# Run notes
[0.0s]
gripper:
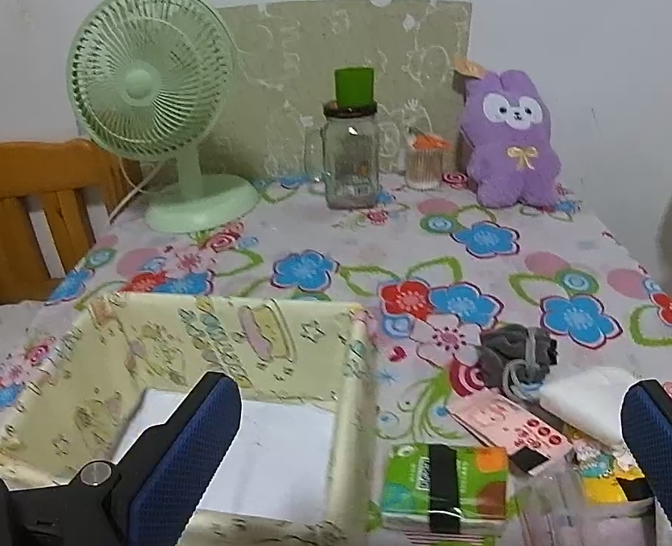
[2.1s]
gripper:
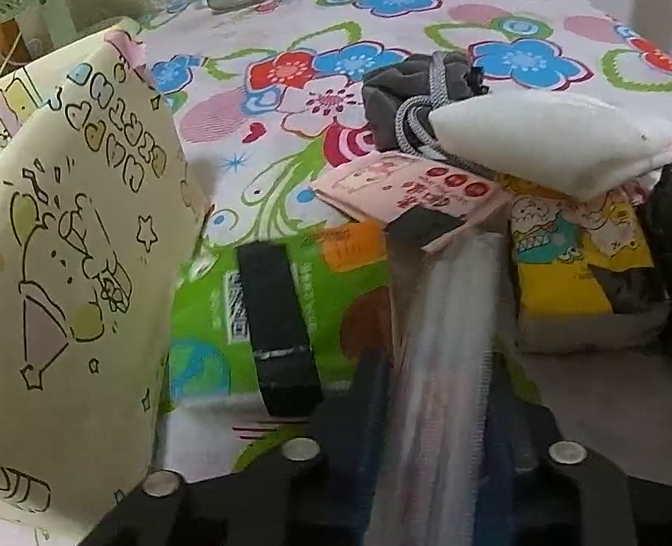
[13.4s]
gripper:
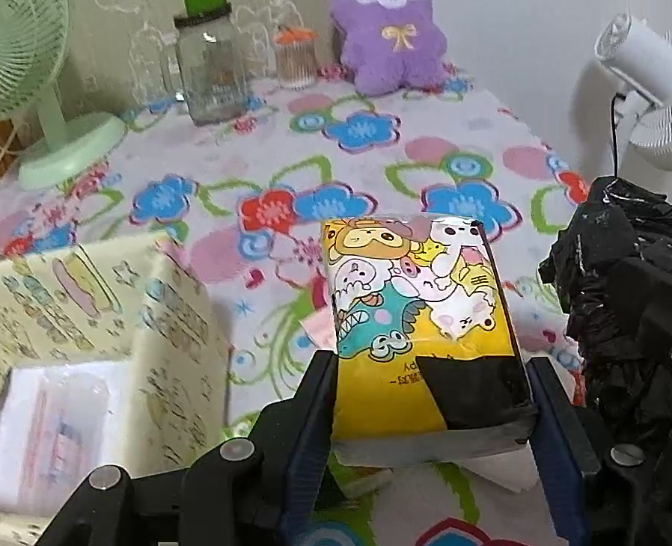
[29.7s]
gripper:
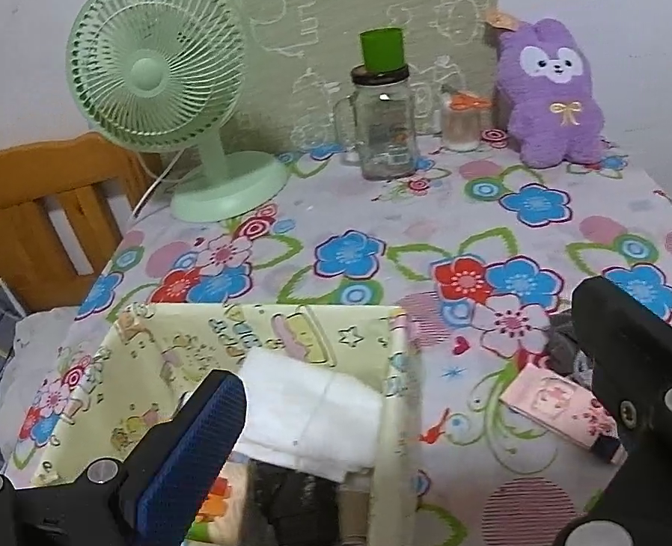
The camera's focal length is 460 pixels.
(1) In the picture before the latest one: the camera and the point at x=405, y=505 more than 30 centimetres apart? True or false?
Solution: False.
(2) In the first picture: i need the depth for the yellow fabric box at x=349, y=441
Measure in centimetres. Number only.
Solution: 19.8
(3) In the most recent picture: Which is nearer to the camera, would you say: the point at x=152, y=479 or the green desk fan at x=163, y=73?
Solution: point at x=152, y=479
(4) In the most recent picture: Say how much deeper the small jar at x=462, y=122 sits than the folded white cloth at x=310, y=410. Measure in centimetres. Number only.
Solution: 34.6
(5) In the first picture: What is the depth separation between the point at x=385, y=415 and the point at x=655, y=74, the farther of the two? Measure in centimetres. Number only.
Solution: 28.4
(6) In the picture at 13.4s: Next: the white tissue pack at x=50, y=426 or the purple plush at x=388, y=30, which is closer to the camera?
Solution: white tissue pack
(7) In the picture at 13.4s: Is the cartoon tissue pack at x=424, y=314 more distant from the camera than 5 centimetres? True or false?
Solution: True.
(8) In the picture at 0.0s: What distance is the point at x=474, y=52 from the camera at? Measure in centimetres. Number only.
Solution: 63.4
